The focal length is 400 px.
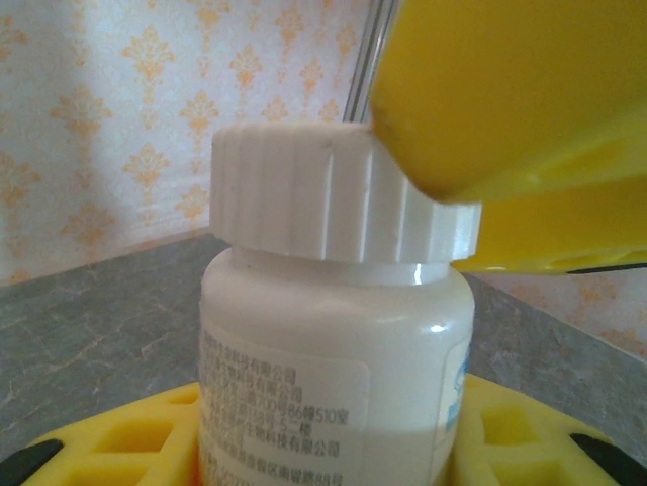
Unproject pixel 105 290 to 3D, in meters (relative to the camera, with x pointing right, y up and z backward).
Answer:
(-0.221, -0.048, -0.410)

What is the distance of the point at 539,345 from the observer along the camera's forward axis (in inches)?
19.64

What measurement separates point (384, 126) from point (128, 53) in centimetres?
45.1

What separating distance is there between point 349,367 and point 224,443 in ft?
0.08

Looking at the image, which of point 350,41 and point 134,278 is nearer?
point 134,278

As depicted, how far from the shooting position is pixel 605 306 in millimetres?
607

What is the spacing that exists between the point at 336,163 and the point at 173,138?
491 mm

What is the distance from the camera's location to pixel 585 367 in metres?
0.48

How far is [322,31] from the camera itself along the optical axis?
2.023 ft

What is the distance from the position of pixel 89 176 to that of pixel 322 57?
1.330 ft

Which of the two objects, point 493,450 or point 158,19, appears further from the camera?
point 158,19

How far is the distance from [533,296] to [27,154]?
720mm

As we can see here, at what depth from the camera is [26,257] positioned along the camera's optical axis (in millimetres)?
406

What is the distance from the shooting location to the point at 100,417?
6.8 centimetres

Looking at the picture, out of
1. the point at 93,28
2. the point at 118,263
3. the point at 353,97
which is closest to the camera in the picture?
the point at 93,28

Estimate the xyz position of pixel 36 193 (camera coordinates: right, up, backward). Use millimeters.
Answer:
(-279, 49, -390)

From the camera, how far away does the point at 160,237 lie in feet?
1.74

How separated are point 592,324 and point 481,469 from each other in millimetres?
707

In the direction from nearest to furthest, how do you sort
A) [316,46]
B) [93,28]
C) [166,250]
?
[93,28] < [166,250] < [316,46]

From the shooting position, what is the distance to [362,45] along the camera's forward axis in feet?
2.31

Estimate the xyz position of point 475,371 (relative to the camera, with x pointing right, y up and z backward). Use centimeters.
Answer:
(17.0, -13.7, -42.8)

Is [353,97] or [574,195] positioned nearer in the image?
[574,195]

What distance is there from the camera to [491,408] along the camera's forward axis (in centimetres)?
7.0
